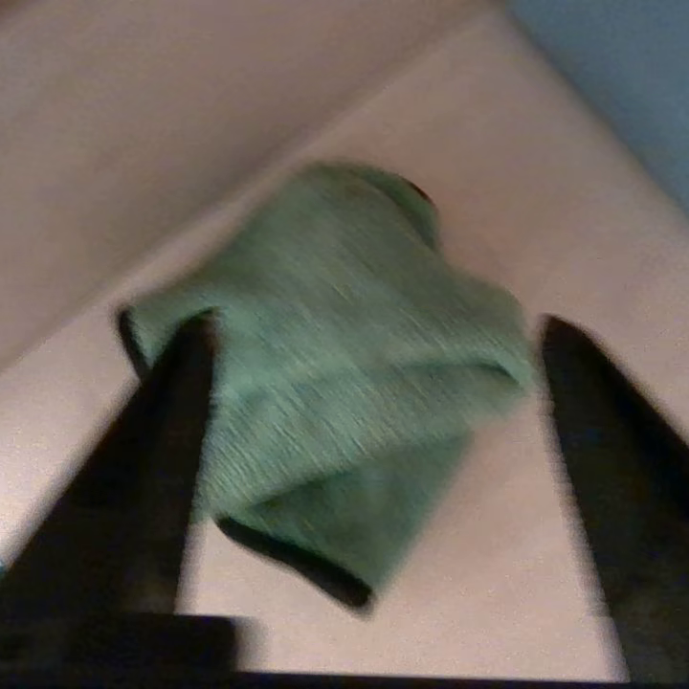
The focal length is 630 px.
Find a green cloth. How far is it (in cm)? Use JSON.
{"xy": [374, 347], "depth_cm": 19.2}
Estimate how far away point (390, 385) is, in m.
0.193
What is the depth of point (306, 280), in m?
0.200
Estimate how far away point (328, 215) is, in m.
0.208
